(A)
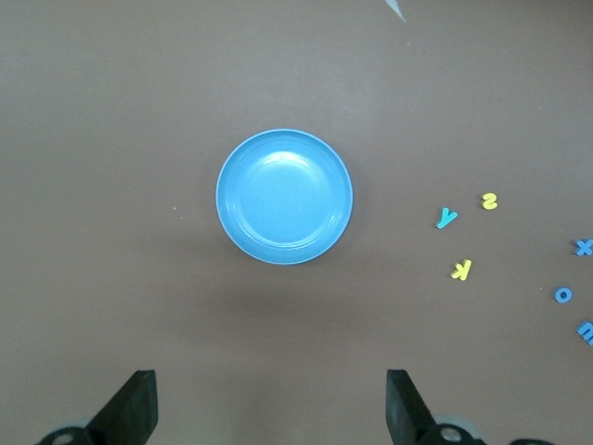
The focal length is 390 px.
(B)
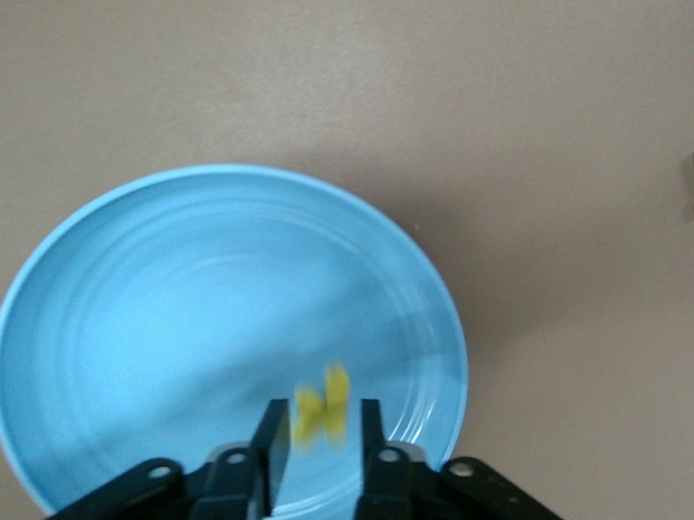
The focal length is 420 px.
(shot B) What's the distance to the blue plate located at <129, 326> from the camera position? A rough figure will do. Roughly 183 millimeters from the viewpoint.
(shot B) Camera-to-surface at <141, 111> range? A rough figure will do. I'd say 172 millimeters.
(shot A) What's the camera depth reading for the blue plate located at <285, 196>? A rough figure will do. The depth is 580 millimeters.
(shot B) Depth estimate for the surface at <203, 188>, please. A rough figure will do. It's about 166 millimeters away.
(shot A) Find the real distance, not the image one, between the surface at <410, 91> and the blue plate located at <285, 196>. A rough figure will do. 234 millimeters
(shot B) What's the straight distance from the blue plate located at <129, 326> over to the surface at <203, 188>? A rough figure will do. That's roughly 71 millimeters.
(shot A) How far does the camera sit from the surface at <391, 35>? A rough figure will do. I'd say 551 millimeters.
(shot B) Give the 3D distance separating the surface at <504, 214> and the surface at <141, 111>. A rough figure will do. About 166 millimeters, straight-line.
